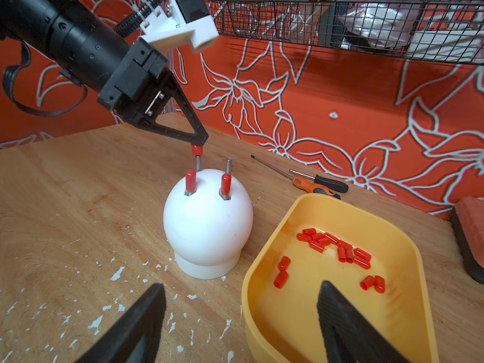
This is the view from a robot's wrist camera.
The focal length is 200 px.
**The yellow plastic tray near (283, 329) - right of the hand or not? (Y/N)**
Y

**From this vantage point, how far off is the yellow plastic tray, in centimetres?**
23.1

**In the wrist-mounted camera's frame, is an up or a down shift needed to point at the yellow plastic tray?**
down

